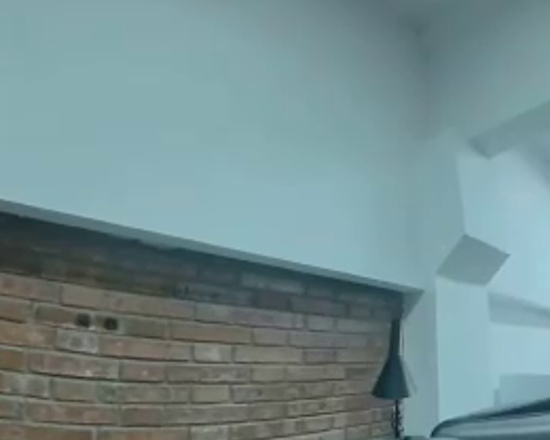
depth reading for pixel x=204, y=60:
1054 mm.
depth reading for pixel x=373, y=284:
1139 mm.
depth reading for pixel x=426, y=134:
1495 mm.
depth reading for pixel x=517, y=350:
1597 mm.
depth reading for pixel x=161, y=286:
930 mm.
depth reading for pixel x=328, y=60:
1323 mm.
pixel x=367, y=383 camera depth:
1071 mm.
